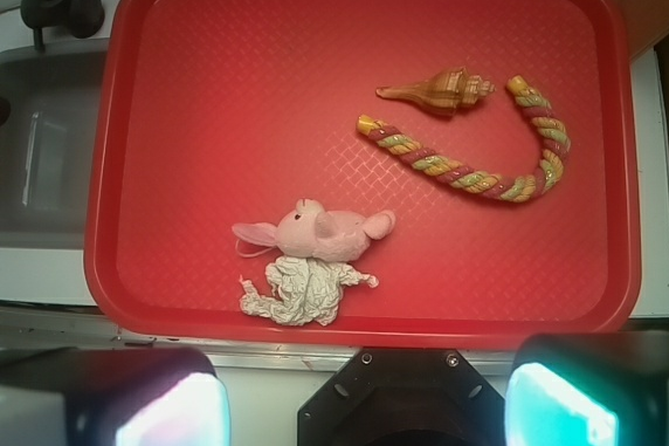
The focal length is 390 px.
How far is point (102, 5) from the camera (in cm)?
33.2
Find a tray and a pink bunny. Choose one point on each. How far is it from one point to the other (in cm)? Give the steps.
Tray: at (211, 82), depth ≈ 31.9 cm
Pink bunny: at (319, 232), depth ≈ 26.0 cm
Offset across the image ≈ 15.9 cm
Depth offset = 31.9 - 26.0 = 5.9 cm
Distance = √(offset across the image² + depth offset²) = √(15.9² + 5.9²) = 17.0 cm
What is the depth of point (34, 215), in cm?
31.7
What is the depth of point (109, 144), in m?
0.306
